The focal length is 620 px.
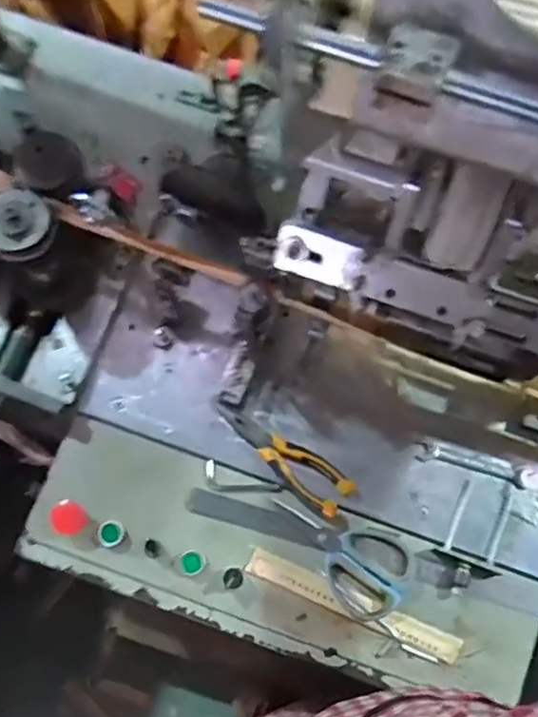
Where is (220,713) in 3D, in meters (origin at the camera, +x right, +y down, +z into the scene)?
(-0.102, 0.723, 1.151)

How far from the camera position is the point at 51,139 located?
702 millimetres

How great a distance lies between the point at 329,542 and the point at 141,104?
1.981 ft

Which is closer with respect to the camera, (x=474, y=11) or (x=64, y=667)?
(x=474, y=11)

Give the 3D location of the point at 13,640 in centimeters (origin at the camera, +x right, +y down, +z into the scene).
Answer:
(-53.4, 58.9, 121.6)

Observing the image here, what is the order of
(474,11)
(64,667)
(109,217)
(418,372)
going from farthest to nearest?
(64,667) → (418,372) → (109,217) → (474,11)

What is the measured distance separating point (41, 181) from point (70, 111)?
229 mm

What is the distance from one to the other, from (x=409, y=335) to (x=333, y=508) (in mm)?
209

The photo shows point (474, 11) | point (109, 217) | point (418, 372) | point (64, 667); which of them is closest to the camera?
point (474, 11)

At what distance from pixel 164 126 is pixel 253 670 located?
2.970ft

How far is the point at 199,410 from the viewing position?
747 millimetres

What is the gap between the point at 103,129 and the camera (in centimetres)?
88.2

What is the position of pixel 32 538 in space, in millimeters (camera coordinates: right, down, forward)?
(-271, 209, 690)

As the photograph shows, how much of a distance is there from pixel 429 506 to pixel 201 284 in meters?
0.392

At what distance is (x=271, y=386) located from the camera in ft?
2.490

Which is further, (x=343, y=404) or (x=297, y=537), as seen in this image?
(x=343, y=404)

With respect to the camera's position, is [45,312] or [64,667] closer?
[45,312]

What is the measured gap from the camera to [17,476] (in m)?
1.161

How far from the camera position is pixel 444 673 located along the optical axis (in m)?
0.632

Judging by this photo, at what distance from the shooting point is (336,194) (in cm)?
61.1

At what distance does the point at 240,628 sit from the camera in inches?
25.76

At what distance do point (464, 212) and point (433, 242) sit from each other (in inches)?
1.33

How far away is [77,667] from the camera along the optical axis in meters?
1.261
